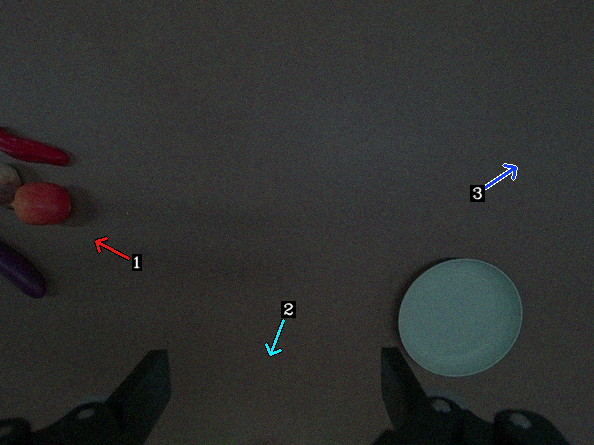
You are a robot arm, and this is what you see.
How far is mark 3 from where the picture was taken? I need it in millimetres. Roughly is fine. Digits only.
626

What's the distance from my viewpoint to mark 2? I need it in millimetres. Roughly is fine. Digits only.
676

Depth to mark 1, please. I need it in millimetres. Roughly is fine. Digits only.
641

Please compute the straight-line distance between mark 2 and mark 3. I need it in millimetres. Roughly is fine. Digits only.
558

